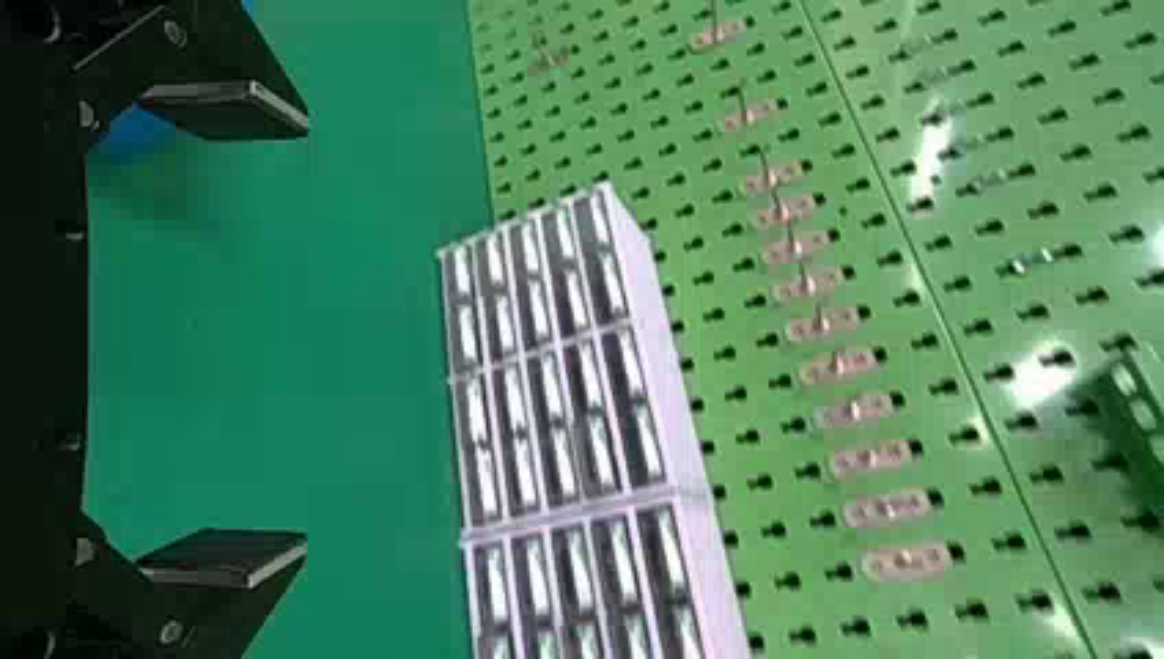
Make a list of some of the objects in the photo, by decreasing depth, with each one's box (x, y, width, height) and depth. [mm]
- metal pegboard hook: [530, 16, 41, 58]; 944 mm
- metal pegboard hook: [692, 0, 55, 52]; 826 mm
- green perforated pegboard: [472, 0, 692, 659]; 642 mm
- white compartment box: [439, 184, 310, 475]; 528 mm
- blue object: [96, 0, 157, 159]; 348 mm

